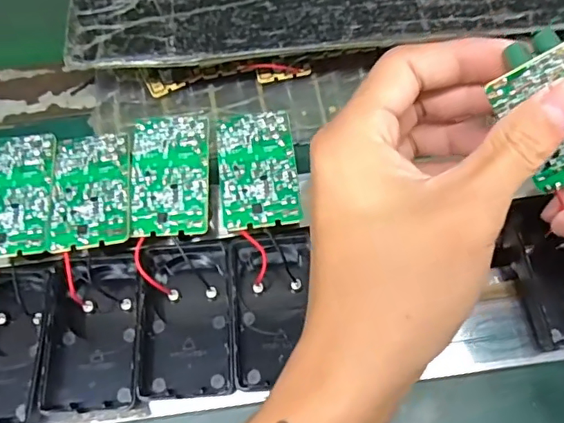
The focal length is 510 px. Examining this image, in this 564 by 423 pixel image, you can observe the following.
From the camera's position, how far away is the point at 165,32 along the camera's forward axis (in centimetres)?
32.9

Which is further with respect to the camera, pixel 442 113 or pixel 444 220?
pixel 442 113

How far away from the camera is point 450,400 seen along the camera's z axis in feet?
0.97

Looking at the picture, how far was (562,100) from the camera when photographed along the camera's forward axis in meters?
0.17

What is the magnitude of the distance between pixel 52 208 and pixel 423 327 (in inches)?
6.90

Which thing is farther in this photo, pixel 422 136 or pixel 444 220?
pixel 422 136

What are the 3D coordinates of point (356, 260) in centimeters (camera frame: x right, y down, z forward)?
(2.4, 1.6, 16.6)

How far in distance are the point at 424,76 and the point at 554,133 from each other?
0.163 feet

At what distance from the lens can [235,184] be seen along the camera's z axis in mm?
242

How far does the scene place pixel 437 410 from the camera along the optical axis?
0.965 feet

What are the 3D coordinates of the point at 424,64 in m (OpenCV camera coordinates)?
(0.053, -0.054, 0.189)

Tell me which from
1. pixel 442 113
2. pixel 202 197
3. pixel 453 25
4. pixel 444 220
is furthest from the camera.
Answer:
pixel 453 25

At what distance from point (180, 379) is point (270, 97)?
19.8 cm

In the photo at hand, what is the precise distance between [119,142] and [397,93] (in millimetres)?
143

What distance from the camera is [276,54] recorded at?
1.067 feet

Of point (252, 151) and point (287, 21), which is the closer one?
point (252, 151)

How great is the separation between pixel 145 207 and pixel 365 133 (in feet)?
0.38

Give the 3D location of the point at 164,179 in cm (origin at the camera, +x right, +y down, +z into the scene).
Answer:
(-5.6, -1.5, 24.5)

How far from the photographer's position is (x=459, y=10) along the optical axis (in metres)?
0.33

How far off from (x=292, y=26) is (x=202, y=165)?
5.26 inches

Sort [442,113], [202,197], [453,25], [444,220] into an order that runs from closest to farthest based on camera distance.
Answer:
[444,220], [442,113], [202,197], [453,25]

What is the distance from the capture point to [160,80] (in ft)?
1.14

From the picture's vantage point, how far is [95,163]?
251 mm
